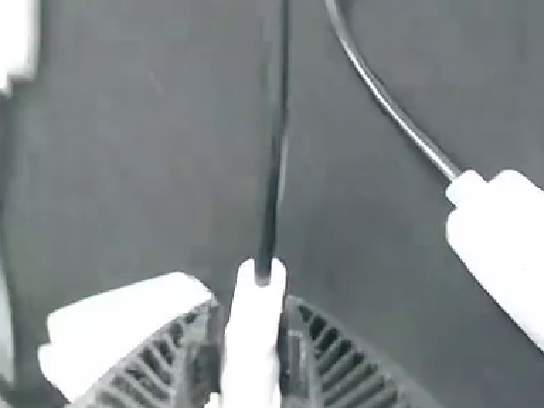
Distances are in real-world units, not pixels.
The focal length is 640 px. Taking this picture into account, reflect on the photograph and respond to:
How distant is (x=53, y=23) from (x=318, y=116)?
119 millimetres

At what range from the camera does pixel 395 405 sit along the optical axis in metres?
0.097

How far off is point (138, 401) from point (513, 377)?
134mm

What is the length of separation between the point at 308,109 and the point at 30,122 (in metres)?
0.110

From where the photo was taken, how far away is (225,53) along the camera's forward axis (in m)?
0.249

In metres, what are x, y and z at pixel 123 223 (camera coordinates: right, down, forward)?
(-0.054, 0.007, 0.236)

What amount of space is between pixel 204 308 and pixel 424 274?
10.1 cm

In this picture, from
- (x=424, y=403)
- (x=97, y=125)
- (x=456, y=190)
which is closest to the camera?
(x=424, y=403)

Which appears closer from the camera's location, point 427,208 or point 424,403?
point 424,403

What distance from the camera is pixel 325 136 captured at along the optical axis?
0.755 ft

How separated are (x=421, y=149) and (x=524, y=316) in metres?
0.067

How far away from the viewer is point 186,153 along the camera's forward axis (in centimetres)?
23.9

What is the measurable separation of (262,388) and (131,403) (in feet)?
0.122

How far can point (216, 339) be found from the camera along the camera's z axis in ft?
0.404

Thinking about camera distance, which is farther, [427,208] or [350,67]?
[350,67]

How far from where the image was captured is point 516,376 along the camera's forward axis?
0.193 metres

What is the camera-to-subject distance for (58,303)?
0.759 ft

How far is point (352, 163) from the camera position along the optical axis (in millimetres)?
225

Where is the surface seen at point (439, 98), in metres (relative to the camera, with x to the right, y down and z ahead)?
(0.059, -0.037, 0.226)

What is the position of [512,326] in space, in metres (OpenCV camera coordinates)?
(0.075, 0.038, 0.197)

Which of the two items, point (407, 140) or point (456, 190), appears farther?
point (407, 140)

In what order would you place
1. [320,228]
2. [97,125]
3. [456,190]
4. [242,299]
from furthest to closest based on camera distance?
[97,125]
[320,228]
[456,190]
[242,299]

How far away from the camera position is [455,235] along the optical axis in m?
0.194
